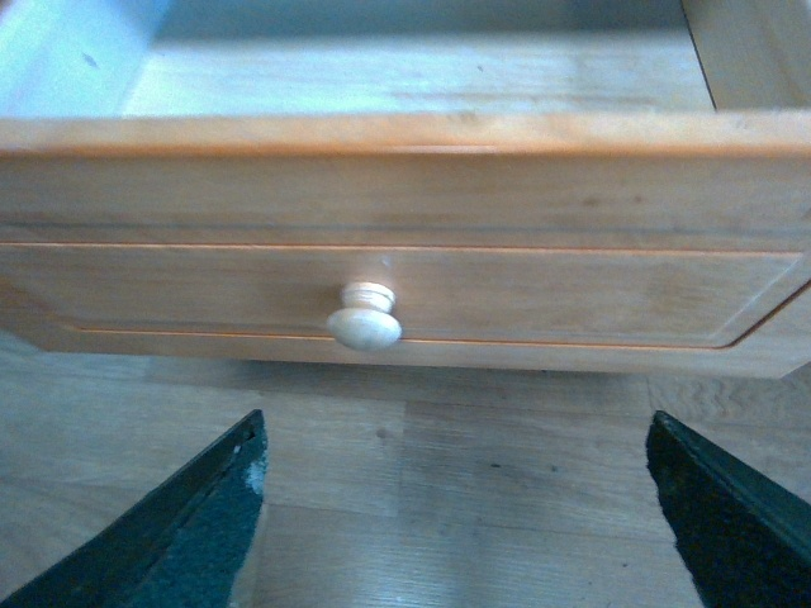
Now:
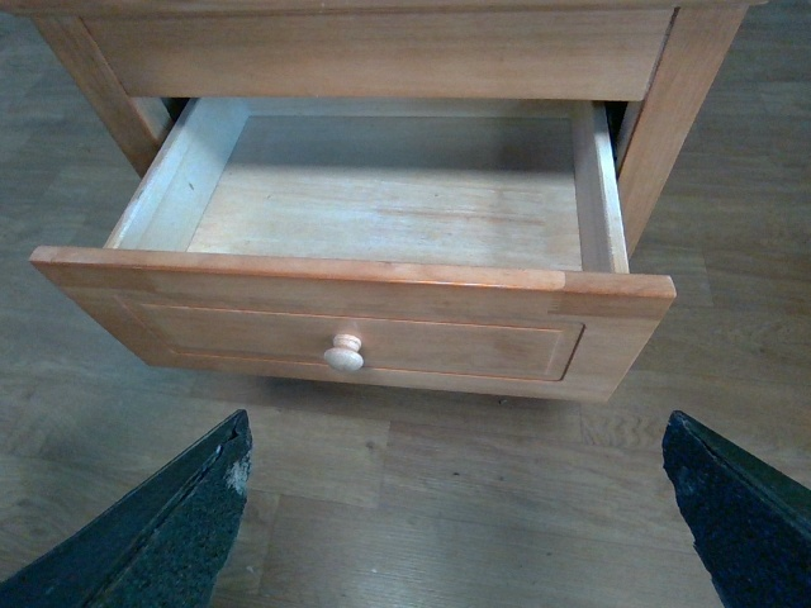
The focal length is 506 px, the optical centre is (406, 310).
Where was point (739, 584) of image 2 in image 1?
on the gripper
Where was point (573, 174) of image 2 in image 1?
[688, 29]
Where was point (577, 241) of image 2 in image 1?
hidden
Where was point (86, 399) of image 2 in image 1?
[14, 392]
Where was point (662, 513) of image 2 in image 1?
hidden
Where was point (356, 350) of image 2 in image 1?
[387, 310]
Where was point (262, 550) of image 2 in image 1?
[251, 578]
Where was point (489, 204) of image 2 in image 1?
[565, 78]
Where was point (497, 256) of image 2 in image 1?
hidden
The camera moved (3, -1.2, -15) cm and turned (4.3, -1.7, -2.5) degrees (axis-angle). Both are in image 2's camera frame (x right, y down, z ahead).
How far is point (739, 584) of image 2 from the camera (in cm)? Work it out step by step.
Match in image 1: it moves with the camera, so can't triangulate
Estimated depth ≈ 8.0 cm
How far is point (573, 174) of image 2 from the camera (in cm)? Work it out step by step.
Match in image 1: (688, 29)
Lens distortion: small
Corrected for the turn = (688, 29) rotated by (-4.3, 1.7, 2.5) degrees = (708, 85)
Parallax in x = 708 - 573 = 135 px
Pixels from centre = 708 - 406 = 302 px
Depth = (focal length · move right - pixels from centre · move ahead) / parallax = (506 · 3 - 302 · (-15)) / 135 = (1518 - (-4530)) / 135 = 6048 / 135 = 44.8 cm
